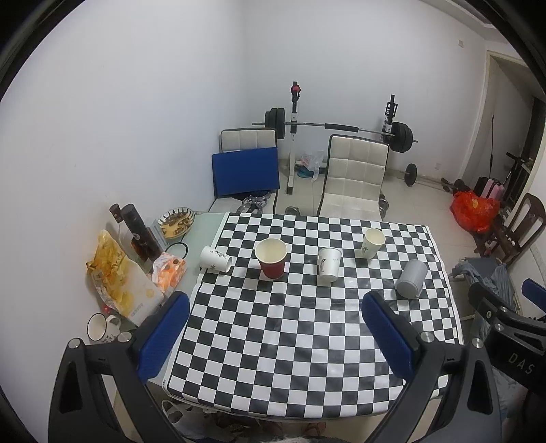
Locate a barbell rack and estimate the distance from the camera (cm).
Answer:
(334, 126), 181.3 cm

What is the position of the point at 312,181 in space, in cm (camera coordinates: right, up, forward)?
(43.6, 56.8, 233.1)

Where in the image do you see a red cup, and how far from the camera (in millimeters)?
[271, 258], 590 millimeters

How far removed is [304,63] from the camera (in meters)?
1.608

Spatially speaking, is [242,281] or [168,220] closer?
[242,281]

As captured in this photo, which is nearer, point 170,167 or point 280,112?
point 170,167

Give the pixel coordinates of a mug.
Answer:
(97, 326)

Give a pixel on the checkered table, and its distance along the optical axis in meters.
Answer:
(307,341), 0.500 meters

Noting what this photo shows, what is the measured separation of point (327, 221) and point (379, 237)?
0.770 feet

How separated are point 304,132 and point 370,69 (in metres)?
1.085

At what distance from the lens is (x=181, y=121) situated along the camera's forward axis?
877mm

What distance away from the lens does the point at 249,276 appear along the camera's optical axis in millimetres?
651

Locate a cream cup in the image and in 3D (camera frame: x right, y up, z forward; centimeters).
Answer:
(373,243), at (31.3, -3.8, 61.3)

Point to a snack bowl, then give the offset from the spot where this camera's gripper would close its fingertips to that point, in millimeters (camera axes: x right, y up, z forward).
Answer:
[176,222], offset (-415, 73, 693)

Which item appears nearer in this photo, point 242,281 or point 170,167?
point 242,281

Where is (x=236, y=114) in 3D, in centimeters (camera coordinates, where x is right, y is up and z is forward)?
(-33.3, 102.5, 162.5)

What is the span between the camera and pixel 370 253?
2.119 feet

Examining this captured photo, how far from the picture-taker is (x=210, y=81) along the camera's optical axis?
1047mm

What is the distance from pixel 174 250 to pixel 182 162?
0.490 metres

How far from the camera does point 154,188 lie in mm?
774

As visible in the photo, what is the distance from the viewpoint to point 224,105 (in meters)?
1.347

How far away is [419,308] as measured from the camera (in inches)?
20.64

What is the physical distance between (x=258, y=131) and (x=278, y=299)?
1.156m
